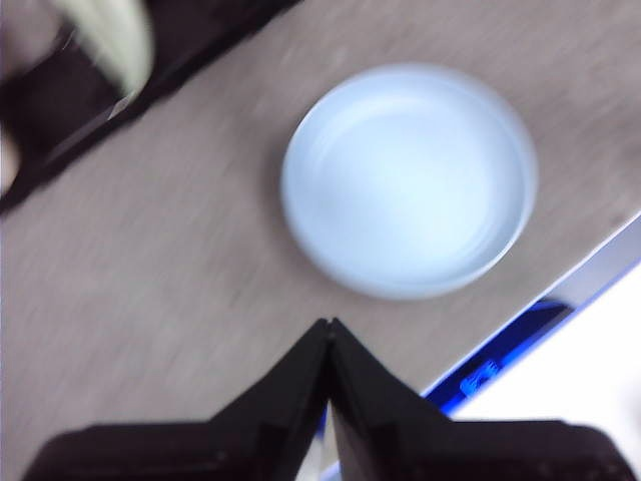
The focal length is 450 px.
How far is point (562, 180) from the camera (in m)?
0.376
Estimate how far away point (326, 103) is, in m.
0.400
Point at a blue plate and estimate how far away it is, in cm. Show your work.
Pixel: (409, 179)
Endpoints: (340, 282), (475, 81)
Size in pixels = √((475 - 340)² + (282 - 81)²) = 242 px
Actual size ≈ 21.7 cm
Depth = focal length × actual size / size in pixels = 450 × 21.7 / 242 = 40.4 cm
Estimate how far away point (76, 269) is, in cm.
40.5
